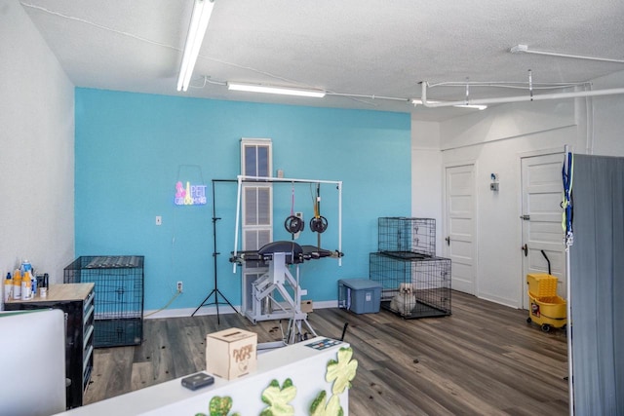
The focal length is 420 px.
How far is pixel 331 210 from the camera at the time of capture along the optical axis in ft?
20.7

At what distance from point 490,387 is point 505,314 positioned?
2537 millimetres

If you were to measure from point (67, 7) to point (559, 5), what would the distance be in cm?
370

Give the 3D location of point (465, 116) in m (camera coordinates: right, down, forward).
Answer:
(2.56, -1.53, 7.05)

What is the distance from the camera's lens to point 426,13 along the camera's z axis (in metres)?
3.30

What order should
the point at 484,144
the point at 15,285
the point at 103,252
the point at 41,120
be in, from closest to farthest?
1. the point at 15,285
2. the point at 41,120
3. the point at 103,252
4. the point at 484,144

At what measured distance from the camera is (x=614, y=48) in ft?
13.2

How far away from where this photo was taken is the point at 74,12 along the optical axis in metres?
3.29

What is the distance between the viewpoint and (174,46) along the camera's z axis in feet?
13.0

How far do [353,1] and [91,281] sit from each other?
444 cm

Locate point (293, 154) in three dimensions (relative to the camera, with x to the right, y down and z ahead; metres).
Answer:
(-0.26, -0.78, 6.15)

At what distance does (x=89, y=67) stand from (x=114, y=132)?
1.03m

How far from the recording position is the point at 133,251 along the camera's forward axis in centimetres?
547

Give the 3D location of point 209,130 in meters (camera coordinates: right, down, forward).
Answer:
(-1.40, -1.06, 5.78)

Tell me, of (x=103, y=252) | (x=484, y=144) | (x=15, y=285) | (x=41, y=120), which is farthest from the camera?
(x=484, y=144)

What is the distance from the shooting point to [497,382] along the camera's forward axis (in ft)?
11.8

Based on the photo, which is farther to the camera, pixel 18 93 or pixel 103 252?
pixel 103 252

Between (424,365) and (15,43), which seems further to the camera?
(424,365)

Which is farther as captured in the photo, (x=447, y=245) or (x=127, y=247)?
(x=447, y=245)

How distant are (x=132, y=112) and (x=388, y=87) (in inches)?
130

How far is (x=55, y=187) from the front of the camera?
4.29 metres

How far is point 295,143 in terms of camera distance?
20.2ft

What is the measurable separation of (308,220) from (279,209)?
17.5 inches
